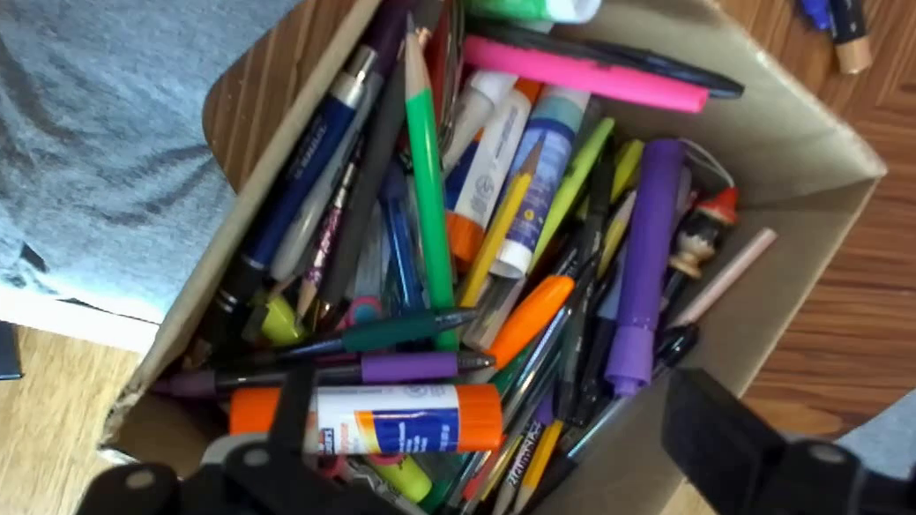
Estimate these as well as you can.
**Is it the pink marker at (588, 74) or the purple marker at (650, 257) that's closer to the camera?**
The pink marker

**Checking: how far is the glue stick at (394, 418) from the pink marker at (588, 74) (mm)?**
144 mm

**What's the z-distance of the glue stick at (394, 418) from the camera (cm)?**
24.8 cm

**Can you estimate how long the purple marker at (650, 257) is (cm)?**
12.0 cm

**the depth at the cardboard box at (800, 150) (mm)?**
259 mm

